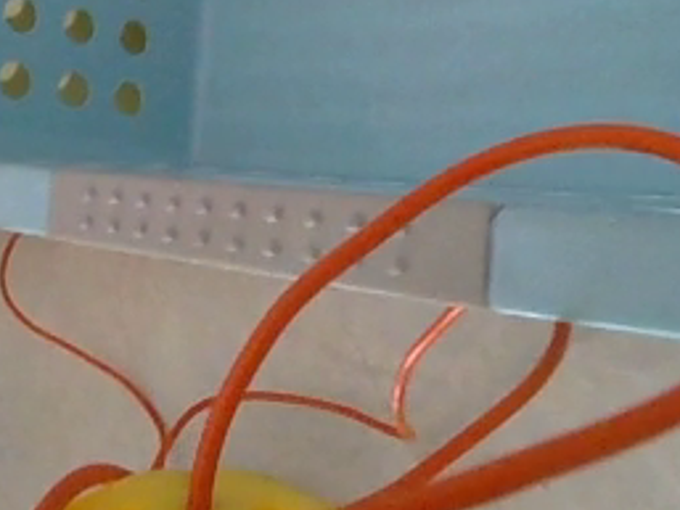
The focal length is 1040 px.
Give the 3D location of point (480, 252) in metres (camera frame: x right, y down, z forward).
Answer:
(0.014, -0.001, 0.112)

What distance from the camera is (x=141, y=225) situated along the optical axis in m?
0.145

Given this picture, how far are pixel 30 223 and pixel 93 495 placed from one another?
88 millimetres

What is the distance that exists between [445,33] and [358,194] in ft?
0.322

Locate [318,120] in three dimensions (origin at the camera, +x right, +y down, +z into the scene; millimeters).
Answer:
(-5, -30, 232)

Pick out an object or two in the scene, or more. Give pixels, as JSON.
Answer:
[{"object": "orange cable", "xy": [567, 144]}]

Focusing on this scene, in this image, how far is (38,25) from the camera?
22.1 cm

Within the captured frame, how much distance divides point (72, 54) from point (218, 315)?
7.3 cm

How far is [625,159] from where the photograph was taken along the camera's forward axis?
7.24 inches

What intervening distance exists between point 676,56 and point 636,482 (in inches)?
2.86

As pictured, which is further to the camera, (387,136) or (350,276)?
(387,136)

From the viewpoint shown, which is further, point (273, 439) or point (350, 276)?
point (273, 439)

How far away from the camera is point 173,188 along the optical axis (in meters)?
0.141

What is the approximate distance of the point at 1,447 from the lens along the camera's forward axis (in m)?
0.315

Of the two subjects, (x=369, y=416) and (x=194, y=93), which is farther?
(x=194, y=93)

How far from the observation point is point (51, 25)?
0.223 metres

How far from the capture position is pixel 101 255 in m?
0.286

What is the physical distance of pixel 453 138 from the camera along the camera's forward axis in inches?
8.26
